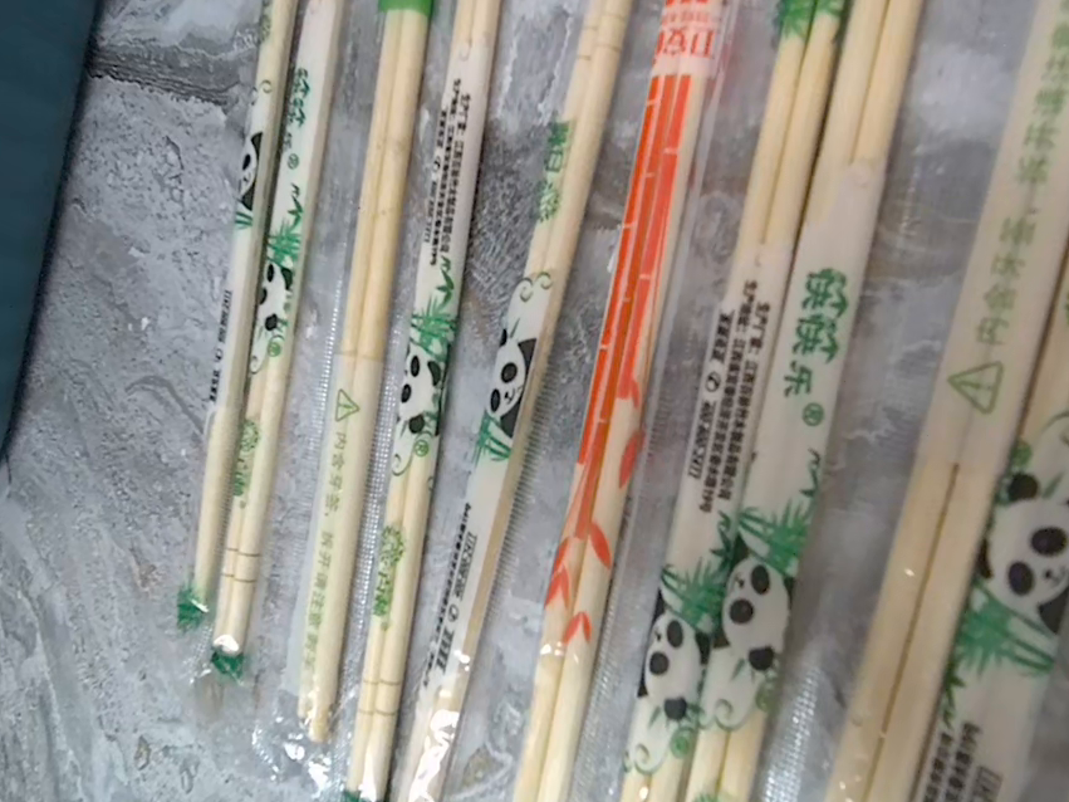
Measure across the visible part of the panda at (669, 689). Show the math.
Actual size ≈ 2.5 cm
Endpoints: (654, 769), (683, 621)
Apparent size = √((683 − 654)² + (769 − 621)²) = 151 px
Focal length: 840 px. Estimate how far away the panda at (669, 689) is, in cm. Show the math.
Depth = focal length × actual size ÷ apparent size = 840 × 2.5 ÷ 151 = 13.9 cm
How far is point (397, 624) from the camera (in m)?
0.184
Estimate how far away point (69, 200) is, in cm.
27.5
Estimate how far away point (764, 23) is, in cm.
14.7
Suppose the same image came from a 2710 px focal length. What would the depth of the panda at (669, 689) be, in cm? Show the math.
Depth = focal length × actual size ÷ apparent size = 2710 × 2.5 ÷ 151 = 44.9 cm
